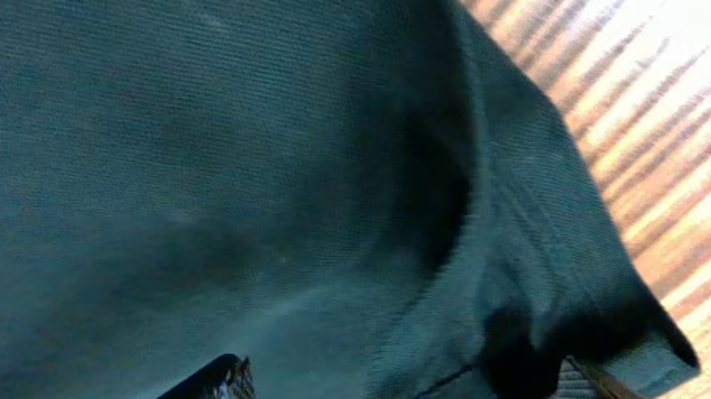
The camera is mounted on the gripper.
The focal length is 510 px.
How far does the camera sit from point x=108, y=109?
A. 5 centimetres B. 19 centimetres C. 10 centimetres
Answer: C
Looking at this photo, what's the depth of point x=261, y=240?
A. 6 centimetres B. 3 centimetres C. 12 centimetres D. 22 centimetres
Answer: C
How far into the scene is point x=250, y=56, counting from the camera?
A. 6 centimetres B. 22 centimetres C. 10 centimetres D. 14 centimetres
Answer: C
